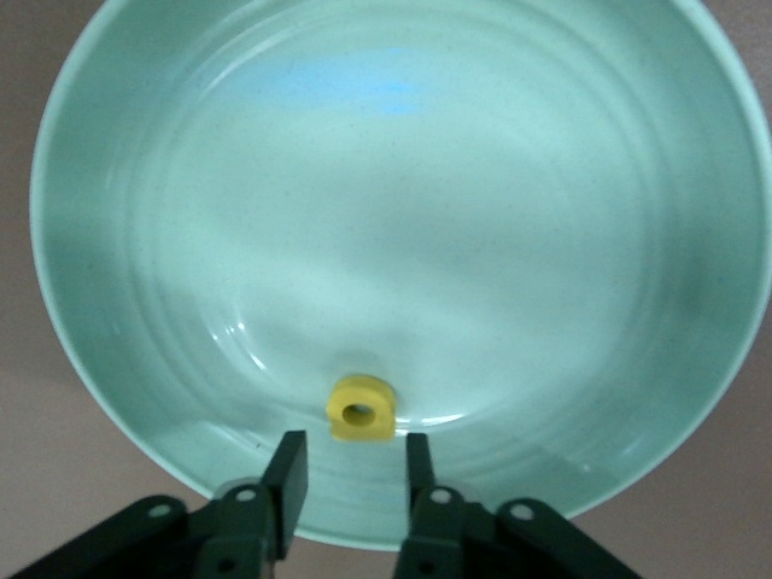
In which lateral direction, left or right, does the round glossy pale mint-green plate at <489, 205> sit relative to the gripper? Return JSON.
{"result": "right"}
